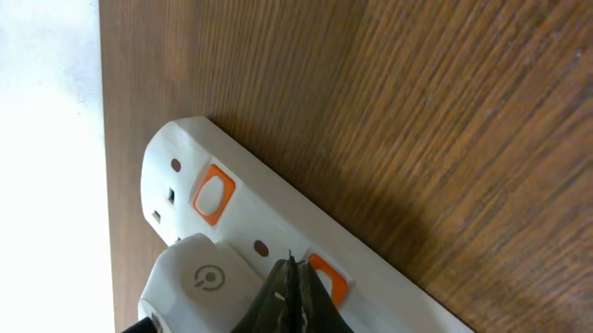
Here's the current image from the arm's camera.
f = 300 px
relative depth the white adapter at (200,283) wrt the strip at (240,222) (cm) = -2.1
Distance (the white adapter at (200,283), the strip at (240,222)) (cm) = 2.7
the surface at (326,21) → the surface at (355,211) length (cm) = 6.5
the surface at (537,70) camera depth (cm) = 6.7
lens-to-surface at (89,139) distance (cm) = 23.8
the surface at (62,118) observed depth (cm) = 21.5
